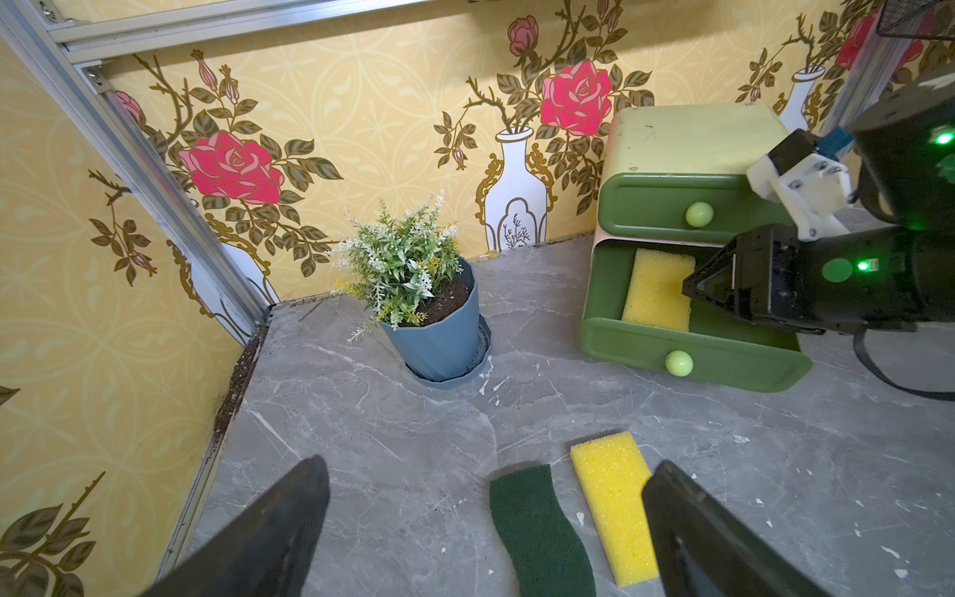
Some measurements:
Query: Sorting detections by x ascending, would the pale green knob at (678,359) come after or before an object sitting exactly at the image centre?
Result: After.
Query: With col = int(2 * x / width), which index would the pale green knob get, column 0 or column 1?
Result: Column 1.
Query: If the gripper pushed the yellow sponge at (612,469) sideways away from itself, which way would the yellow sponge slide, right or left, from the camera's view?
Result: Right.
